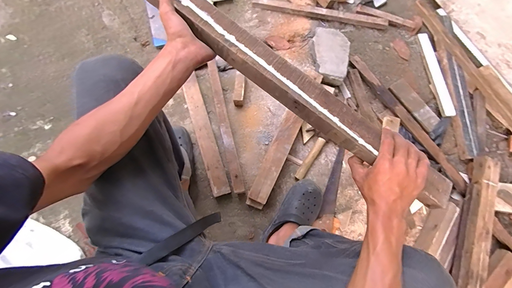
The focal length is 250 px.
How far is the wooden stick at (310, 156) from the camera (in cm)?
86.7
